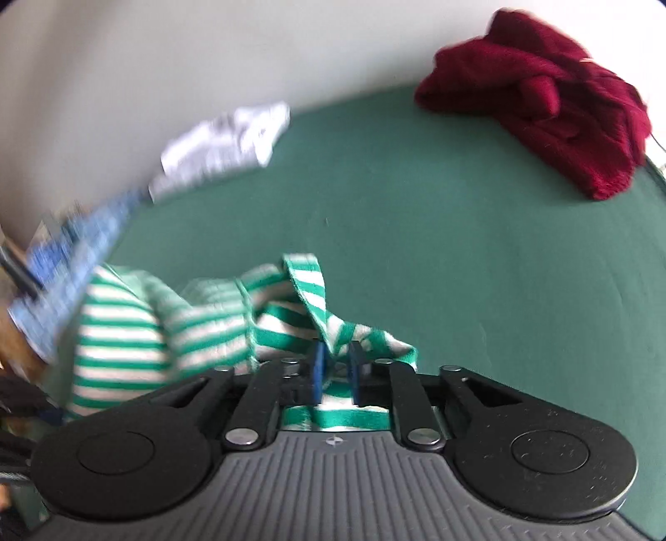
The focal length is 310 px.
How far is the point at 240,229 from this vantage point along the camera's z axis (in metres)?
0.33

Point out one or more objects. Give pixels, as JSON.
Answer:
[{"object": "shirt", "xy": [121, 333]}, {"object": "blue checked cloth", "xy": [71, 250]}]

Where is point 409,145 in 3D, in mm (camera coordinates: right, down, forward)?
(83, -145, 320)

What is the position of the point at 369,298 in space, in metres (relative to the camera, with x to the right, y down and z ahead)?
(0.023, 0.017, 0.215)

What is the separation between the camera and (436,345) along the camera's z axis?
0.579 feet

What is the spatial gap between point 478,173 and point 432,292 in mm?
137

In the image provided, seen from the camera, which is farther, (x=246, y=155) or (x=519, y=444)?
(x=246, y=155)

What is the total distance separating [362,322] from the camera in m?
0.20

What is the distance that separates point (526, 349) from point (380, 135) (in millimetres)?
301

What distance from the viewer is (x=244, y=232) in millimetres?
321

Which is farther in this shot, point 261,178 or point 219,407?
point 261,178

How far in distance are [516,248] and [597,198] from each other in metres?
0.11

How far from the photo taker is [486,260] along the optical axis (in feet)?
0.65

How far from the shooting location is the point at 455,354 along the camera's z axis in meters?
0.17

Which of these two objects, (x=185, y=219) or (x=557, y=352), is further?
(x=185, y=219)

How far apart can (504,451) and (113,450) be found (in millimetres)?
79

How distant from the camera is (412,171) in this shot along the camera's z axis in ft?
0.94

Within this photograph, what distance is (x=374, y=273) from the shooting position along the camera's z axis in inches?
8.92
